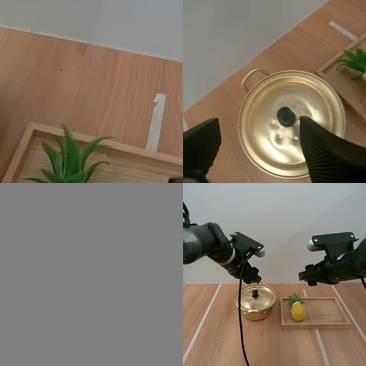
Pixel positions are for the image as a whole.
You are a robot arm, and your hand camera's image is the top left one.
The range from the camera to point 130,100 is 0.422 meters.
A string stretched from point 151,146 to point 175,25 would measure 0.143 meters.
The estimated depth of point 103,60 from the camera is 0.460 meters.
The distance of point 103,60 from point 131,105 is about 0.076 meters.
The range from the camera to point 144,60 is 0.459 meters.
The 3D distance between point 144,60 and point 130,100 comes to 0.066 meters.
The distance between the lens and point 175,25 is 0.418 meters.
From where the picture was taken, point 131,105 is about 0.419 meters away.
